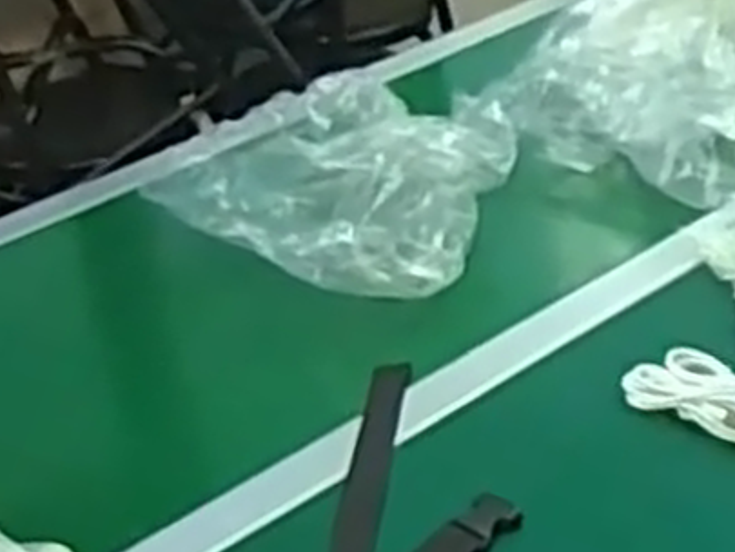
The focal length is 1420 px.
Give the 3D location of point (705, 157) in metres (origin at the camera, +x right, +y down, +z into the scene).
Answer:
(0.279, -0.098, 1.176)

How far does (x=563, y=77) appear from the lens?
1.258m

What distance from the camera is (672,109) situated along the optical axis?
1223 mm

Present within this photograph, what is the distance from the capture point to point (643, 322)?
1.011 m

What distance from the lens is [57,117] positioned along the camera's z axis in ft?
7.300

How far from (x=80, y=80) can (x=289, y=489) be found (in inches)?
57.72

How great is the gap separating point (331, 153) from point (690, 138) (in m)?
0.321

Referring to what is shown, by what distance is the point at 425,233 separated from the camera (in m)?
1.079

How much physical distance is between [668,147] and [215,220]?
14.85 inches

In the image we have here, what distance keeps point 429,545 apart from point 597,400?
183mm

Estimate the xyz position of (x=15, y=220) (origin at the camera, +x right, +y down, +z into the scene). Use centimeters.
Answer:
(-30.5, -4.8, 123.1)

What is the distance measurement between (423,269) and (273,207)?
0.566ft

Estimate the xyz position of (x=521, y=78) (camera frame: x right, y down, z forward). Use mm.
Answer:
(138, -177, 1277)

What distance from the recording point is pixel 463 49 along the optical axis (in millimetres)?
1416

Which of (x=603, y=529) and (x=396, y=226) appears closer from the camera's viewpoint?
(x=603, y=529)

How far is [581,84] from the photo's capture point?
1255 millimetres

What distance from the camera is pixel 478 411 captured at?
94.0 centimetres

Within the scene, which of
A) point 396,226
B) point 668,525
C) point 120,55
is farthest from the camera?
point 120,55

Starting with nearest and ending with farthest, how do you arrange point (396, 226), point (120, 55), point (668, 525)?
1. point (668, 525)
2. point (396, 226)
3. point (120, 55)

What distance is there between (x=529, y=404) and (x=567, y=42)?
458 millimetres

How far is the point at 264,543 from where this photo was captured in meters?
0.843

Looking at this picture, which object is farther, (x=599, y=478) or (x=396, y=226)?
(x=396, y=226)
